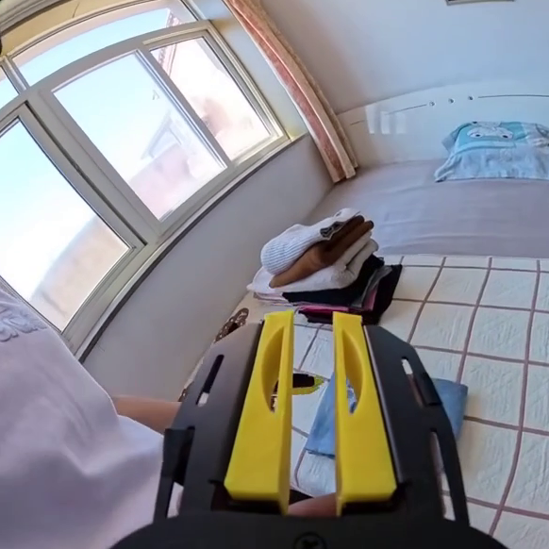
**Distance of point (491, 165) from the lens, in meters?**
1.484 m

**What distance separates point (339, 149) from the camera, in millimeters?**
2519 mm

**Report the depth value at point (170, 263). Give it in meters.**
1.688 m

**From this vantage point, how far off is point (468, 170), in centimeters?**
164.0 cm

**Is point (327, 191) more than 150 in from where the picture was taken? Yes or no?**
No

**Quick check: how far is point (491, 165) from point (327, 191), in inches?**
62.2 in

